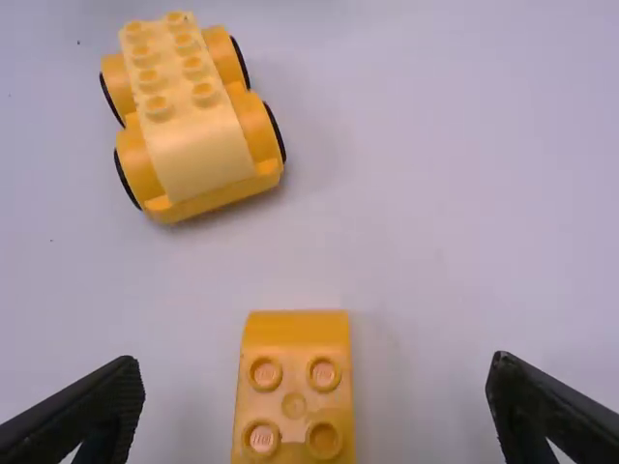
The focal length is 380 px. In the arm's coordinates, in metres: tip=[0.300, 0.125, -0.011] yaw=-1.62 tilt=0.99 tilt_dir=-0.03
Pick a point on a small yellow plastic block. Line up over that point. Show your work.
Small yellow plastic block: at (293, 416)
Spot straight below the gripper: (313, 375)
Gap right in the image ~ -0.006 m
Gap up in the image ~ -0.009 m
Image right, in the arm's axes = (cos(yaw), sin(yaw)) = (cos(-1.62), sin(-1.62)) = (-0.049, -0.999)
Image up, in the arm's axes = (-sin(yaw), cos(yaw)) = (0.999, -0.049)
Move = gap right * image right + gap up * image up = -0.006 * (-0.049, -0.999) + (-0.009) * (0.999, -0.049) = (-0.009, 0.006) m
Target = tip + move = (0.300, 0.125) + (-0.009, 0.006) = (0.291, 0.131) m
Distance to move = sqrt((-0.009)**2 + 0.006**2) = 0.011 m
Lined up already (within 0.02 m)? 0.011 < 0.02, so yes
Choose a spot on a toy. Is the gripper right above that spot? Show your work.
Toy: at (200, 145)
Spot straight below the gripper: (313, 375)
Gap right in the image ~ -0.038 m
Gap up in the image ~ 0.071 m
Image right, in the arm's axes = (cos(yaw), sin(yaw)) = (cos(-1.62), sin(-1.62)) = (-0.049, -0.999)
Image up, in the arm's axes = (-sin(yaw), cos(yaw)) = (0.999, -0.049)
Move = gap right * image right + gap up * image up = -0.038 * (-0.049, -0.999) + 0.071 * (0.999, -0.049) = (0.073, 0.034) m
Target = tip + move = (0.300, 0.125) + (0.073, 0.034) = (0.373, 0.159) m
Distance to move = sqrt(0.073**2 + 0.034**2) = 0.081 m
Lined up (within 0.02 m)? 0.081 >= 0.02, so no
